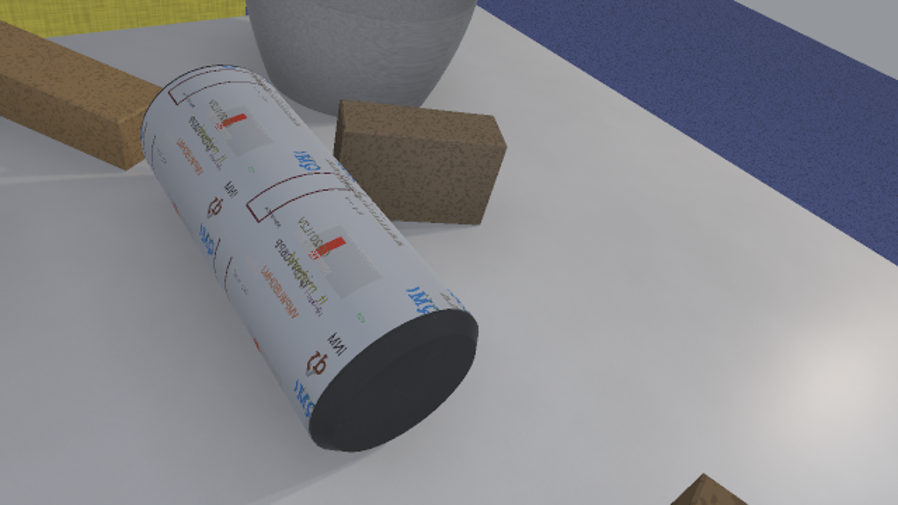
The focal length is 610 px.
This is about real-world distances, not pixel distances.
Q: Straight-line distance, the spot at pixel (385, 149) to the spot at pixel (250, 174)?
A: 6.4 cm
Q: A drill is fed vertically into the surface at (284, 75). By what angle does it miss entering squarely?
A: 71 degrees
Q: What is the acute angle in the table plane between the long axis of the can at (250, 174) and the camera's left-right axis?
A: 53 degrees
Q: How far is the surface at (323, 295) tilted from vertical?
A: 57 degrees
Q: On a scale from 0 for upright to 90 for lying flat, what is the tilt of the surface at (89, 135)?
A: 0 degrees
